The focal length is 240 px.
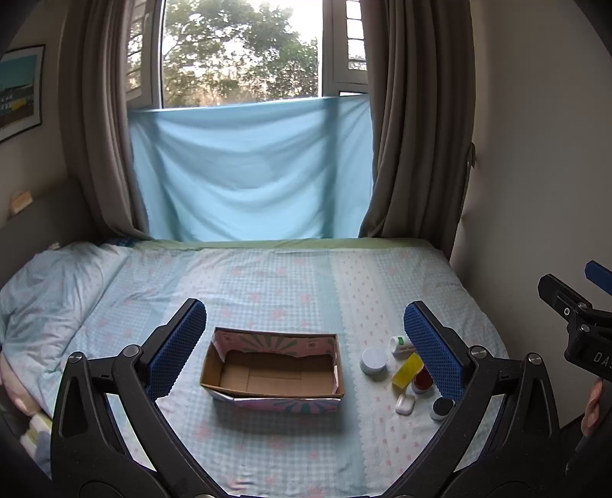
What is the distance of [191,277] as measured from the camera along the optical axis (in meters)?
0.84

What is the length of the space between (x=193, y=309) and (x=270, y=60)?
1165mm

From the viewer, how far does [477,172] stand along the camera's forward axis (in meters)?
0.83

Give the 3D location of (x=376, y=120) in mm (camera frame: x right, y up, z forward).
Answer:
(289, 471, 860)

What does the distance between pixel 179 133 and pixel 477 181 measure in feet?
4.74

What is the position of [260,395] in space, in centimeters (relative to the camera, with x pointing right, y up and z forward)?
(-9.4, -33.1, 39.9)

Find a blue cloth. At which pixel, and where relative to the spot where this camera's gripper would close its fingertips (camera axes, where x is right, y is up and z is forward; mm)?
[249, 172], offset (-277, 339, 977)

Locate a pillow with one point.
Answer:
(50, 283)

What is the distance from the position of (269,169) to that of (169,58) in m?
0.85

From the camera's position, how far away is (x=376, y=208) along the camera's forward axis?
1.03 metres

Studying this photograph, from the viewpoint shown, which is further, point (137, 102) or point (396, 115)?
point (137, 102)

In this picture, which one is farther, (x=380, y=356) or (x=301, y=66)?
(x=301, y=66)

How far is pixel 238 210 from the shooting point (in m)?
1.20

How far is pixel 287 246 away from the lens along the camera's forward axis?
3.348 ft

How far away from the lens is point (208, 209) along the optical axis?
1200 millimetres

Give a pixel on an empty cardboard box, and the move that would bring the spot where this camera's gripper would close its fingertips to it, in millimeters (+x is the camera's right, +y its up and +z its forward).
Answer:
[271, 371], offset (-89, -322, 406)

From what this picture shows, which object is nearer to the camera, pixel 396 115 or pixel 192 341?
pixel 192 341

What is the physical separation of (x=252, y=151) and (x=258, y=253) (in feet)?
1.59

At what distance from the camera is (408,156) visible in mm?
854

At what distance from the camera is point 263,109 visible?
3.191 feet
